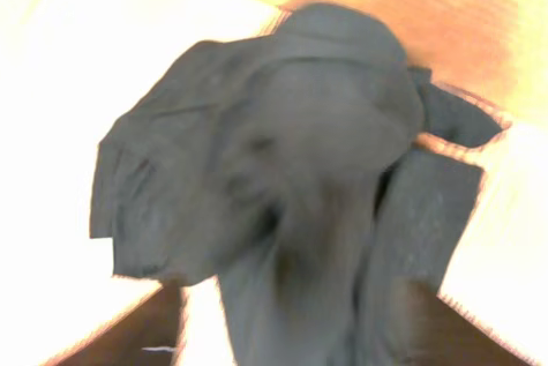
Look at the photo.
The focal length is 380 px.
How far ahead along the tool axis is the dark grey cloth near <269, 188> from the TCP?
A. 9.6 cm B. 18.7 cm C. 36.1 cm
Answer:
B
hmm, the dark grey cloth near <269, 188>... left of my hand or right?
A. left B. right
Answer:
A
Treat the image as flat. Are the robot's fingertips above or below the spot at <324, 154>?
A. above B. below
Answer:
B
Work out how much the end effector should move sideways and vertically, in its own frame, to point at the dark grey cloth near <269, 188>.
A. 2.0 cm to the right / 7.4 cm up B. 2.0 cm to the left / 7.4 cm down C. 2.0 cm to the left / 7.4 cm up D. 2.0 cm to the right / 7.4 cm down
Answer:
B
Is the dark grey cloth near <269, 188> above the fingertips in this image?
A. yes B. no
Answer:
A
